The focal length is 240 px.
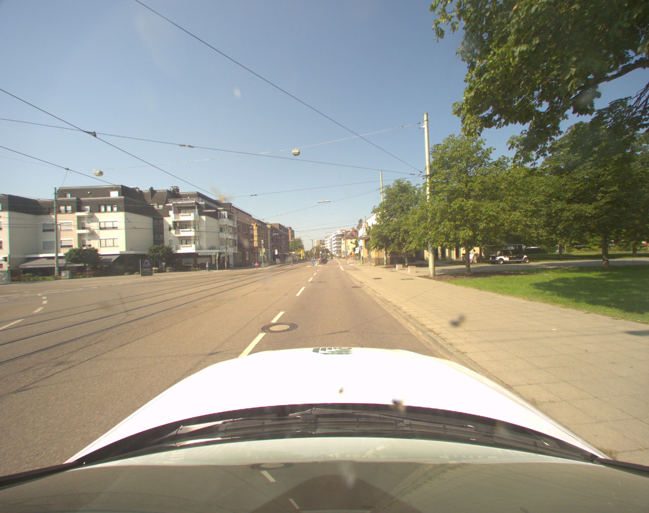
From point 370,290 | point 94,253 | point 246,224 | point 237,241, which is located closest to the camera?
point 370,290

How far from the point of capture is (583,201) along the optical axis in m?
15.2

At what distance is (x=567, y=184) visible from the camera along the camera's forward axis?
615 inches

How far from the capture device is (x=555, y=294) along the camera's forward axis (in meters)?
6.93

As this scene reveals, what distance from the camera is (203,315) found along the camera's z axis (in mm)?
7041

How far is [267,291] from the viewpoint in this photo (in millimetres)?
12029

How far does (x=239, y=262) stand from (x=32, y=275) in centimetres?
3221

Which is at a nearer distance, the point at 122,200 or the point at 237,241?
the point at 122,200

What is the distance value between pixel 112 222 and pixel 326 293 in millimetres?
45525

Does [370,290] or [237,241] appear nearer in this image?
[370,290]

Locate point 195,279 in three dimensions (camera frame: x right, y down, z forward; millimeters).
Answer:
(-12914, 2334, 23420)

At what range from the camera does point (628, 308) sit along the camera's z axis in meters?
5.07

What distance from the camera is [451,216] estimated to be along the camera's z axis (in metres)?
12.8

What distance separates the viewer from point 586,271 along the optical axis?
42.6ft

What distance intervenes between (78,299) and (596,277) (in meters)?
23.7

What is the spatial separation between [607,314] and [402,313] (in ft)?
12.6

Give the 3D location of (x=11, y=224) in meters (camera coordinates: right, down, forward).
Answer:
(-46.90, -4.49, 35.86)

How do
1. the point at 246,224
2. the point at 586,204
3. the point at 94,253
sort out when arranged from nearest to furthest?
the point at 586,204 → the point at 94,253 → the point at 246,224

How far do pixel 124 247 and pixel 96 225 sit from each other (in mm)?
5867

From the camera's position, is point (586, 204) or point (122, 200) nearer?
point (586, 204)

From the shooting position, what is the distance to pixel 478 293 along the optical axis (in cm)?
810

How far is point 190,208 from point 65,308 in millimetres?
40008

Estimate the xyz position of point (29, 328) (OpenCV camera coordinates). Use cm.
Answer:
(-810, 196, 657)
